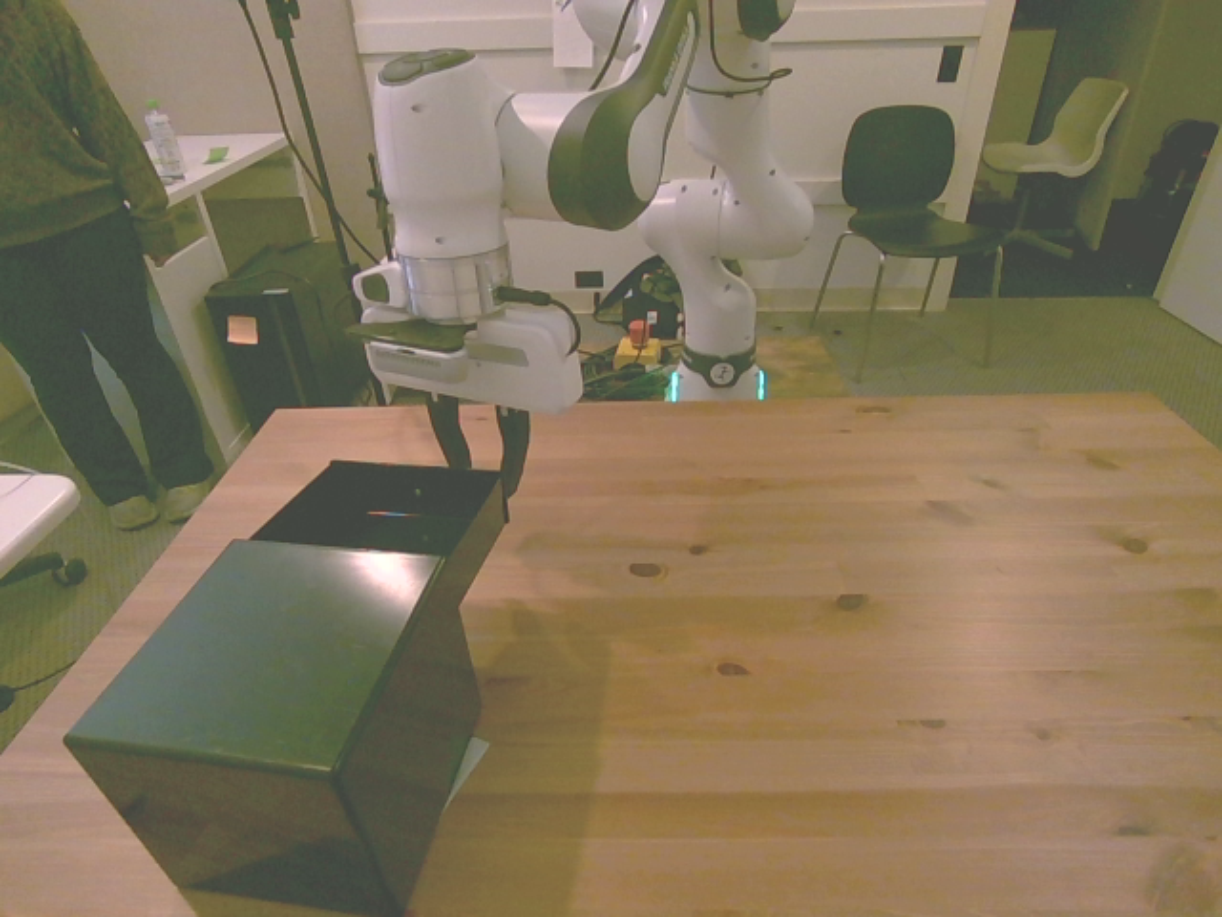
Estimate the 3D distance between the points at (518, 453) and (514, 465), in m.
0.01
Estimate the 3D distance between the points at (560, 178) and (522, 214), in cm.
6.8
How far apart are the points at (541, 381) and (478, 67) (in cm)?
22.0
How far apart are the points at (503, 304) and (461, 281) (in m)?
0.04
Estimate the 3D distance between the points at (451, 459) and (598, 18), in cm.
41.6
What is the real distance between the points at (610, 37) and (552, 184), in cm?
22.4
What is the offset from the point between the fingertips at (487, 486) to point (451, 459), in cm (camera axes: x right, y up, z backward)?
-3.2, 2.4, 0.6
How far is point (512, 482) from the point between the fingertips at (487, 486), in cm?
4.4
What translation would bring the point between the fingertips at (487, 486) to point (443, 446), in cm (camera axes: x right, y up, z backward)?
-3.7, 3.6, 1.4
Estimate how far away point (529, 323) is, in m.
0.56
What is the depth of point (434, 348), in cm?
61.2
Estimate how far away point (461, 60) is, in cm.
49.9
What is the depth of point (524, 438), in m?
0.63
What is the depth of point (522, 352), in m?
0.57
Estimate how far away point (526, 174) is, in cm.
56.1
